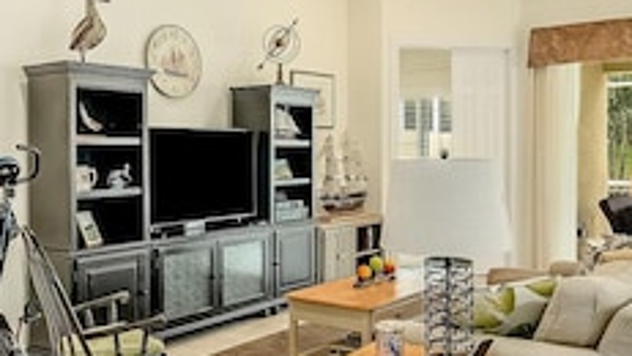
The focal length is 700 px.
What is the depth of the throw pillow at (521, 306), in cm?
273.4
